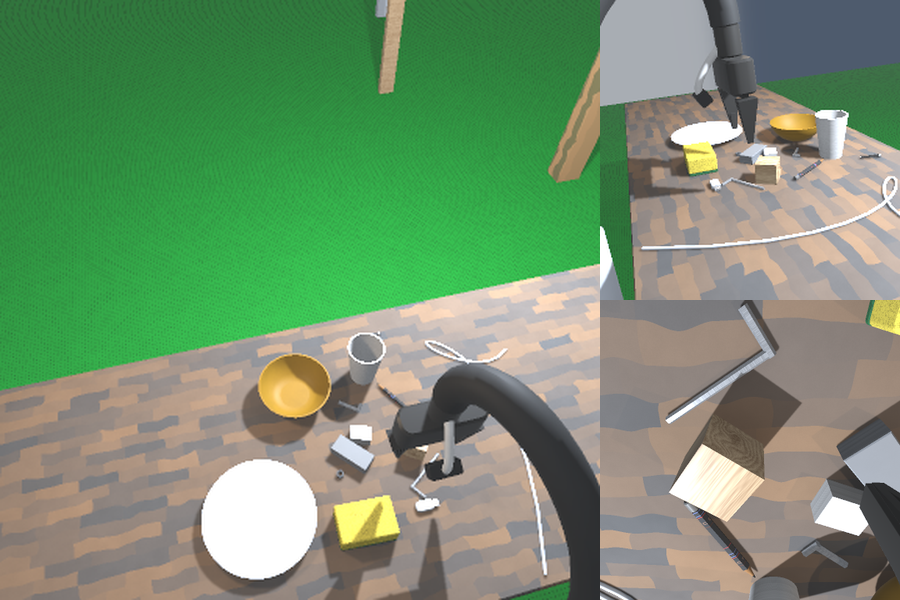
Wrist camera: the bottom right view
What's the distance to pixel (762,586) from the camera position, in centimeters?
26.9 cm.
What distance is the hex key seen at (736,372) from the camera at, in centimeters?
16.6 cm.
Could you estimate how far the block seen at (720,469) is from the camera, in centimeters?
15.7 cm.
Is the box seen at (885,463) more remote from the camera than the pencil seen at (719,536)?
Nope.
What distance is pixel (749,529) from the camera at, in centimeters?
24.3 cm.
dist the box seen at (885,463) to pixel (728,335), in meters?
0.129 m.
